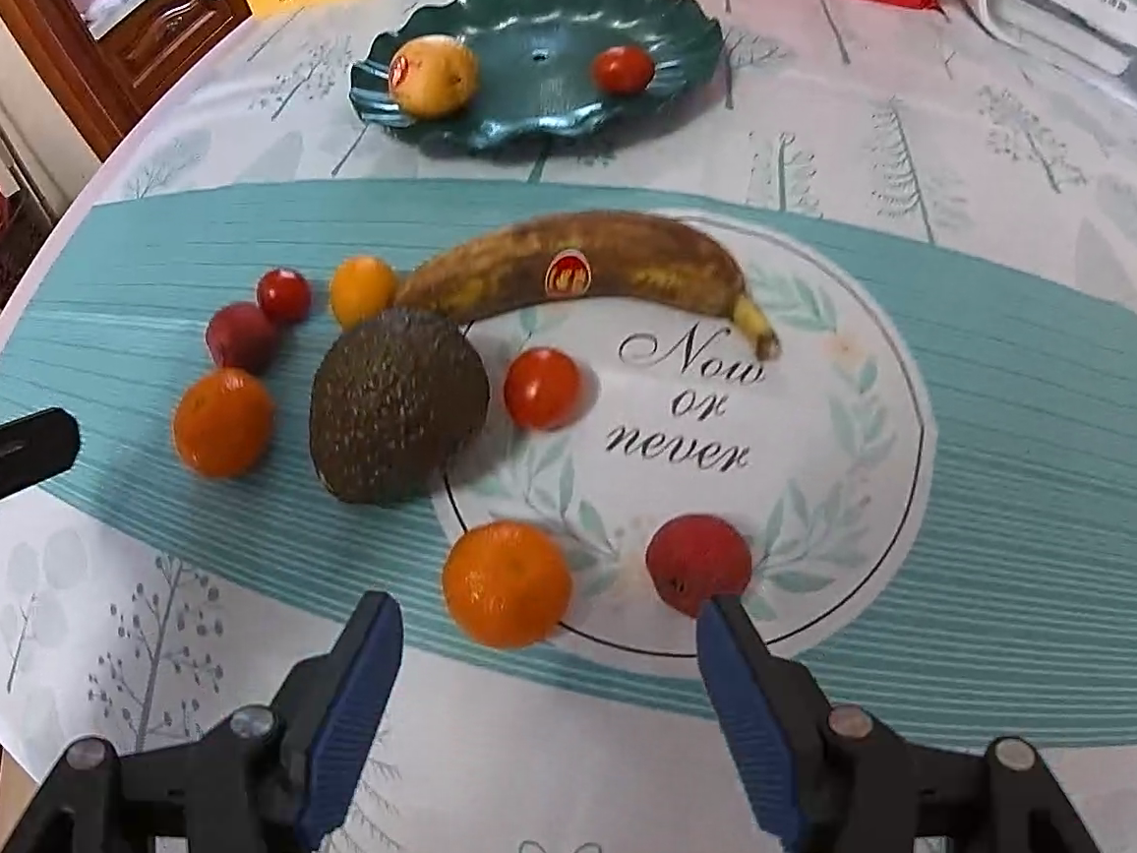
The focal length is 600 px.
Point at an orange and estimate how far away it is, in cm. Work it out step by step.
Location: (506, 575)
Endpoints: (483, 525), (530, 644)
Apparent span = √((530 − 483)² + (644 − 525)²) = 128 px
Actual span ≈ 3.9 cm
Depth = focal length × actual span / apparent span = 600 × 3.9 / 128 = 18.3 cm
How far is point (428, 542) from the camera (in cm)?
21.5
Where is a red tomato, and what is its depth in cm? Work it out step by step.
Location: (544, 379)
Endpoints: (537, 429), (546, 347)
Apparent span = √((546 − 537)² + (429 − 347)²) = 82 px
Actual span ≈ 3.0 cm
Depth = focal length × actual span / apparent span = 600 × 3.0 / 82 = 22.0 cm
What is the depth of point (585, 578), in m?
0.202
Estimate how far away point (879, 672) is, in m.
0.173
